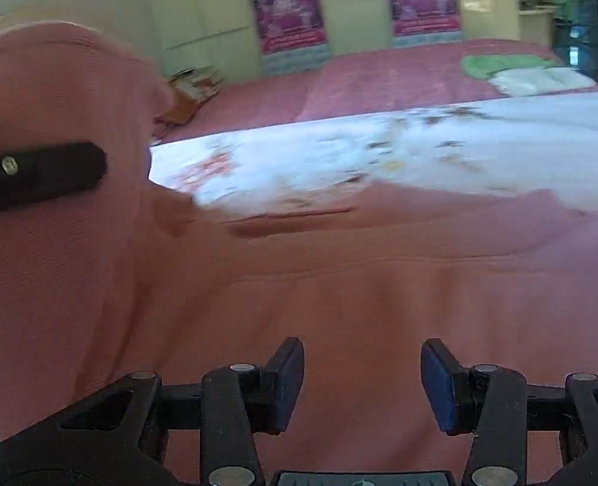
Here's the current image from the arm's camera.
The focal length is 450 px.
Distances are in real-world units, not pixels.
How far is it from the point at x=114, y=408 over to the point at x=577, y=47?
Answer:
About 4342 millimetres.
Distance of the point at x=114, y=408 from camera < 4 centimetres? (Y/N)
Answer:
N
